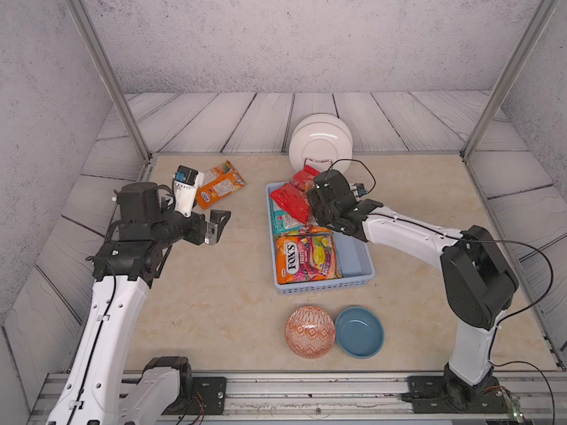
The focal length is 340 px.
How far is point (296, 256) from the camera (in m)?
0.903
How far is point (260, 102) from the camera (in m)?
1.100
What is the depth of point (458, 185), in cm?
114.1
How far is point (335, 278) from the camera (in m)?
0.866
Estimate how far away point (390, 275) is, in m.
0.937
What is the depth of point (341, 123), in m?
1.065
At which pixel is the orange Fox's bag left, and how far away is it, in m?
(300, 258), 0.895 m
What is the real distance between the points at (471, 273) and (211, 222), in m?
0.453
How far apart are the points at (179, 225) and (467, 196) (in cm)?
94.0
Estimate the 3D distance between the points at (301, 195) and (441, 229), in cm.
42.2
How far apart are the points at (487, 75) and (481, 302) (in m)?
0.796
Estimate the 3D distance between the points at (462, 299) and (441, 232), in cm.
10.5
